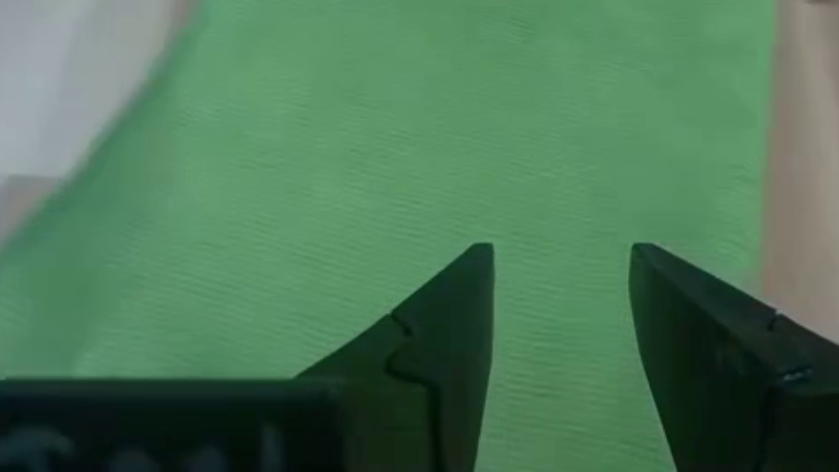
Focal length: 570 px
**how much up/down does the arm need to go, in the gripper's frame, to face the green towel near (465, 70) straight on**
Up by 1.9 centimeters.

**What's the approach-axis offset to the green towel near (465, 70) from the fingertips?
A: 1.2 centimeters
B: 2.3 centimeters
C: 9.5 centimeters
D: 4.7 centimeters**
C: 9.5 centimeters

**The green towel near (465, 70) — left of the gripper or not?
A: Yes
B: No**
A: Yes

